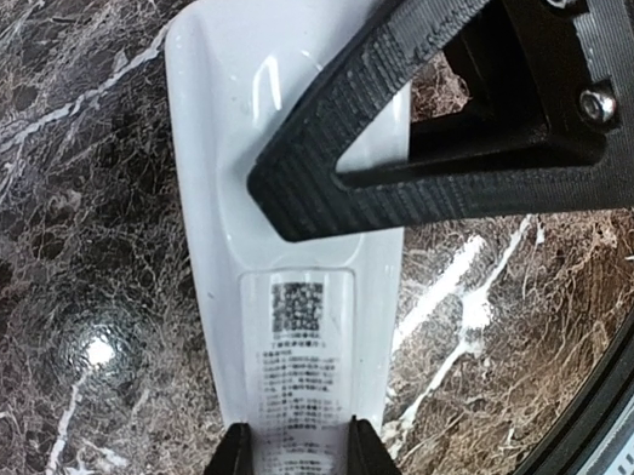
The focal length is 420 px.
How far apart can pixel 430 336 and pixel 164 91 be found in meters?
0.187

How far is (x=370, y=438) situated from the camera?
3.25 inches

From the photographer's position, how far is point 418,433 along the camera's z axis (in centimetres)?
21.0

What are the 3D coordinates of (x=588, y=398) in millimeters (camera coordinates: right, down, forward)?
(186, 110, 229)

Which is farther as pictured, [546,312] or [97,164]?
[546,312]

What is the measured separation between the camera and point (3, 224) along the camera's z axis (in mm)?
178

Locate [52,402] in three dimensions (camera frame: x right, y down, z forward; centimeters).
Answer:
(-14.1, 9.2, 18.2)

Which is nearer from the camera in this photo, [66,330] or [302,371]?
[302,371]

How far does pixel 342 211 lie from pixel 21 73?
0.217 meters

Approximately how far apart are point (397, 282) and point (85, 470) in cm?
21.0

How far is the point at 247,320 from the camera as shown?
0.283 feet

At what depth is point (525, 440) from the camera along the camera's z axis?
0.726ft

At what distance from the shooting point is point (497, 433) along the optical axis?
21.8 cm

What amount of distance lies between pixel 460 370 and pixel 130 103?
0.737 feet

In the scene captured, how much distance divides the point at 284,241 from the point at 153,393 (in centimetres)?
15.3

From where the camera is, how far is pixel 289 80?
7.0cm

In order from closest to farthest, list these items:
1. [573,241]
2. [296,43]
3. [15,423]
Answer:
[296,43], [15,423], [573,241]

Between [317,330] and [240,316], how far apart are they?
0.054 feet

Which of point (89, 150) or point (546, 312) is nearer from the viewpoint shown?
point (89, 150)

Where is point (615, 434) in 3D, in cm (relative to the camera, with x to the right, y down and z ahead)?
(22.3, 14.8, 23.2)

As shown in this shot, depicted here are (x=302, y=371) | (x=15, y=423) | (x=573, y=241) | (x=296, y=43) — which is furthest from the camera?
(x=573, y=241)

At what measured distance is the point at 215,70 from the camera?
6.9 centimetres

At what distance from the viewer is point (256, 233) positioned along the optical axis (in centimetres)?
8.2
